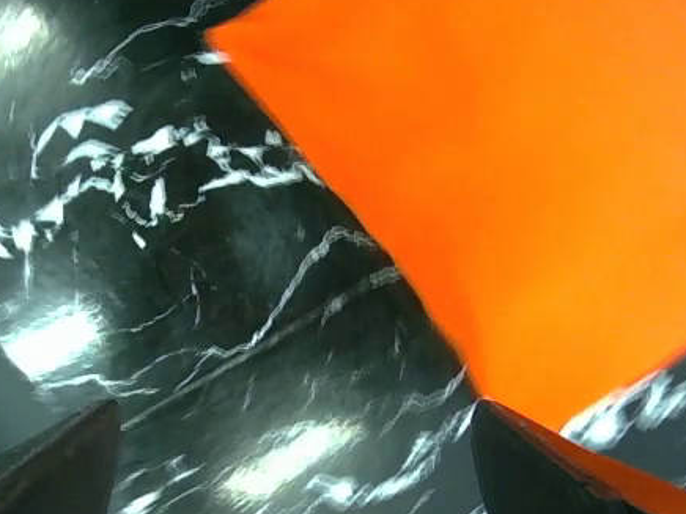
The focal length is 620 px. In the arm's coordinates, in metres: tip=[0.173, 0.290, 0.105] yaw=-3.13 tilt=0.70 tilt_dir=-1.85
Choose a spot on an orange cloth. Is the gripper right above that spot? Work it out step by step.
Orange cloth: pixel (557, 132)
Spot straight below the gripper: (236, 337)
Error right in the image ~ 0.114 m
Error up in the image ~ 0.076 m
Image right, in the arm's axes = (cos(yaw), sin(yaw)) = (cos(-3.13), sin(-3.13)) = (-1.000, -0.012)
Image up, in the arm's axes = (-sin(yaw), cos(yaw)) = (0.012, -1.000)
Move = error right * image right + error up * image up = 0.114 * (-1.000, -0.012) + 0.076 * (0.012, -1.000) = (-0.113, -0.077) m
Goal = tip + move = (0.173, 0.290) + (-0.113, -0.077) = (0.060, 0.213) m
Distance to move = sqrt((-0.113)**2 + (-0.077)**2) = 0.137 m
Lined up (within 0.02 m)? 0.137 >= 0.02, so no
